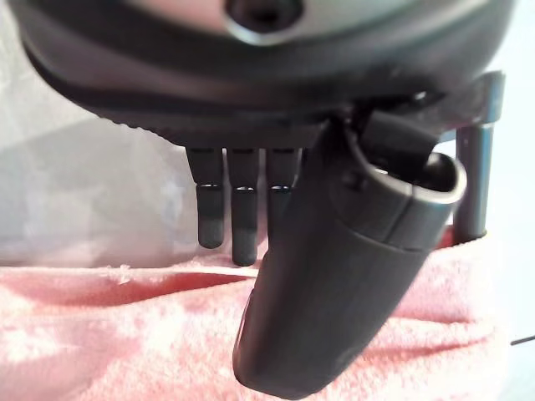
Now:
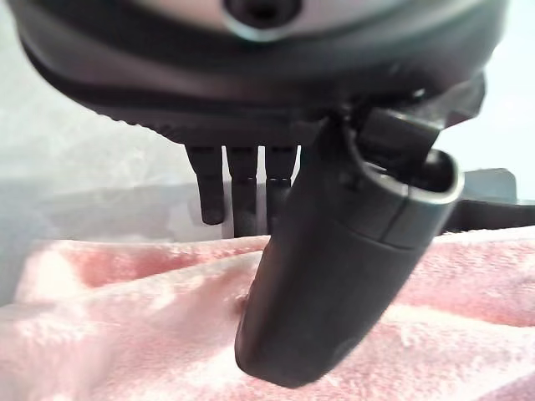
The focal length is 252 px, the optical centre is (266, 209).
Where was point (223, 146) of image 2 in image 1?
on the gripper
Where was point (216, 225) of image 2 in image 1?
moved
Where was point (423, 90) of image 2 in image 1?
on the gripper
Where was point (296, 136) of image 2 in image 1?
on the gripper
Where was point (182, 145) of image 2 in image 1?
moved
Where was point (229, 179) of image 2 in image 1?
moved
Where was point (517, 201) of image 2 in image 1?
out of view
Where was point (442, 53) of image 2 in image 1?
on the gripper
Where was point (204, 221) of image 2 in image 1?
moved
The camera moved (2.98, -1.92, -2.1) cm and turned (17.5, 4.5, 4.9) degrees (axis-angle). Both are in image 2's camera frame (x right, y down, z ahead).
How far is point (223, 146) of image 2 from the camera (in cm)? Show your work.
Same point in image 1: it moves with the camera, so can't triangulate
Depth by eye ~ 6.0 cm
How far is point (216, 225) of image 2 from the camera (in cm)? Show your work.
Same point in image 1: it moved, so can't triangulate
Depth by eye ~ 5.5 cm
